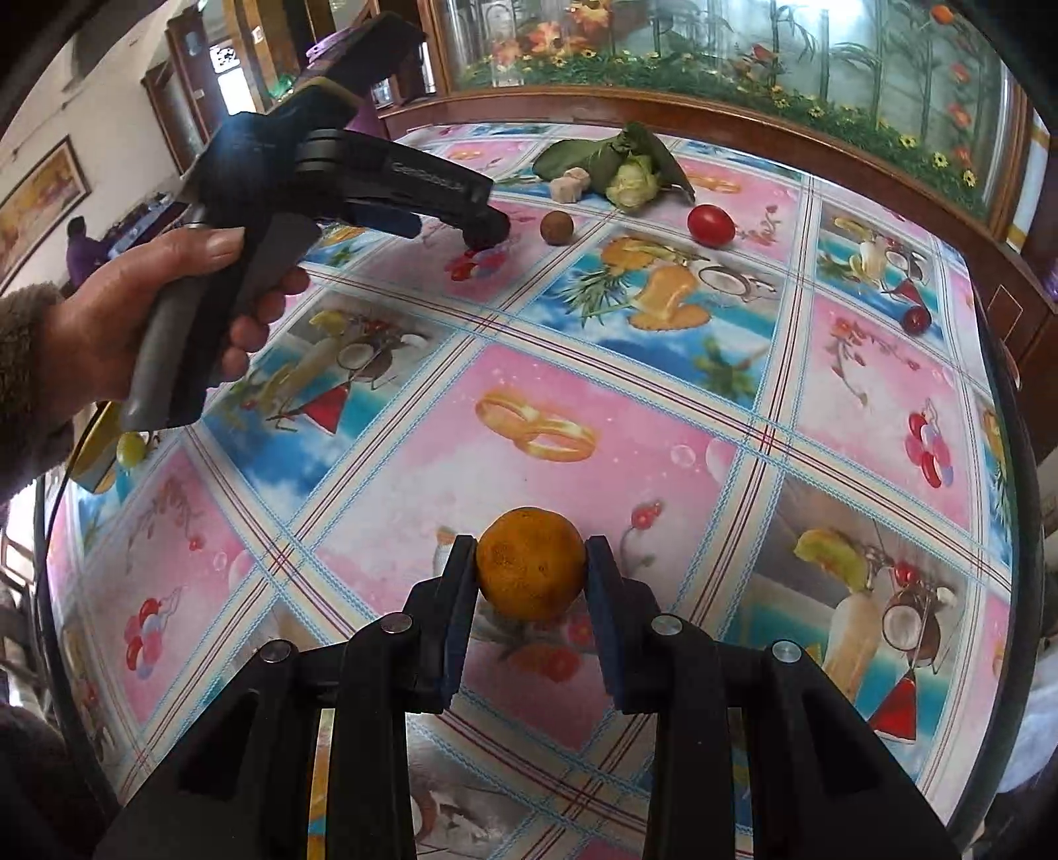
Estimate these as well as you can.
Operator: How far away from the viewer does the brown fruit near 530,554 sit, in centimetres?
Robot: 10.4 cm
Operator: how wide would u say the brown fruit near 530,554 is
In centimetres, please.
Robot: 2.9 cm
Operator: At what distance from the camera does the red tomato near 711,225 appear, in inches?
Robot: 8.5 in
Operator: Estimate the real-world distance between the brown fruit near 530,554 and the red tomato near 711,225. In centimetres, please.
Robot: 23.6 cm
